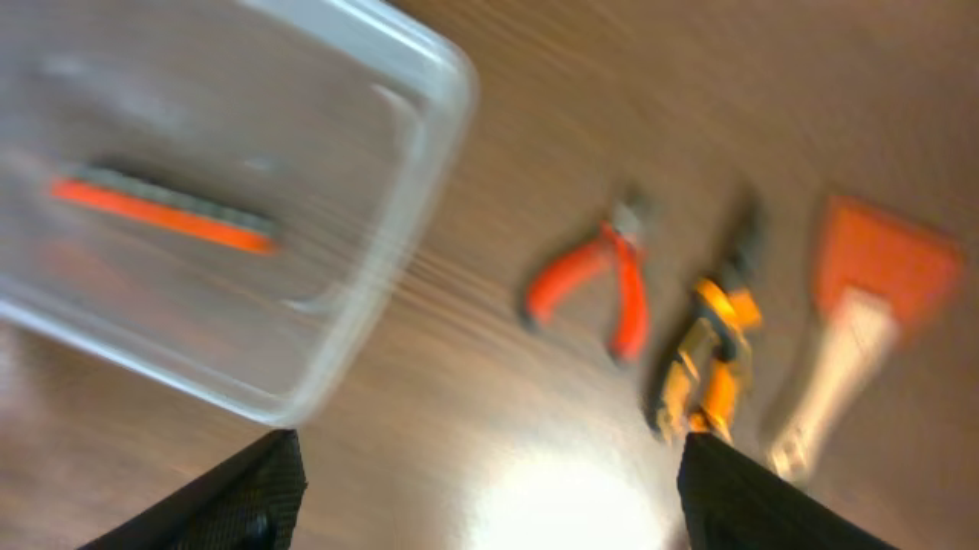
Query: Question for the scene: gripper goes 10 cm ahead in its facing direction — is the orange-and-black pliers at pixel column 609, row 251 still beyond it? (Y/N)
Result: Y
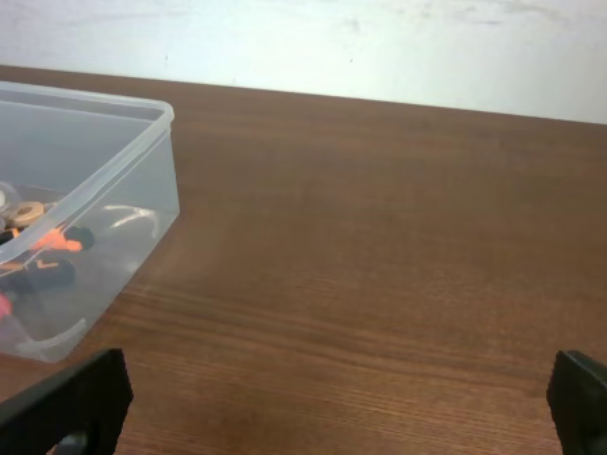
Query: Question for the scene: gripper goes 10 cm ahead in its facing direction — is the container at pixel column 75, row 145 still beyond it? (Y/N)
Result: Y
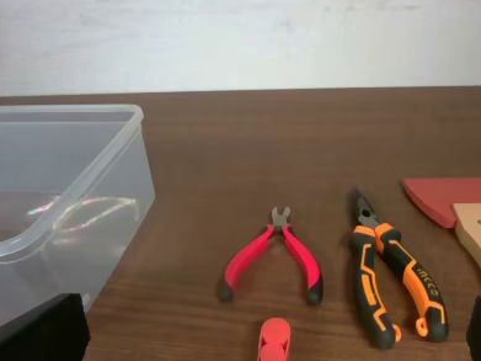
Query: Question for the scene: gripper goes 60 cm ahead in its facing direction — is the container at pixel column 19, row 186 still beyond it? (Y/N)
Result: N
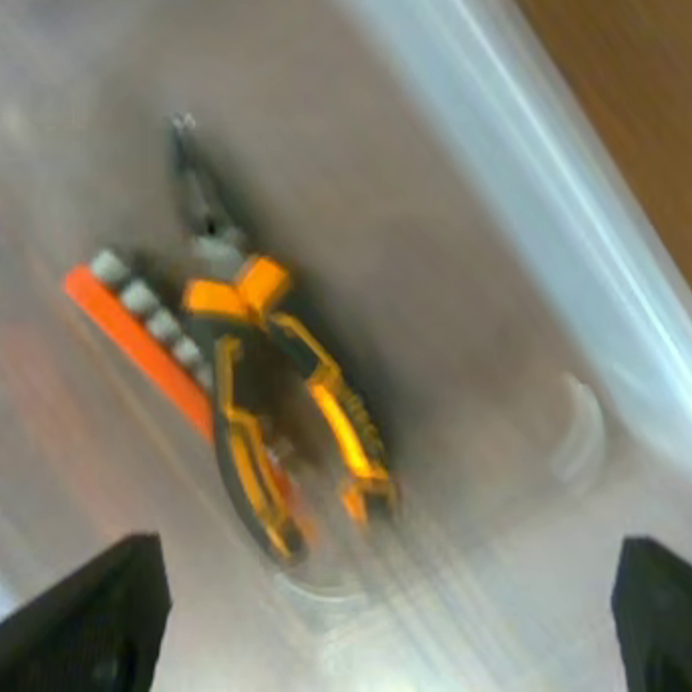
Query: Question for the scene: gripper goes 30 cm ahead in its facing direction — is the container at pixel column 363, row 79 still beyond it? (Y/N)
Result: N
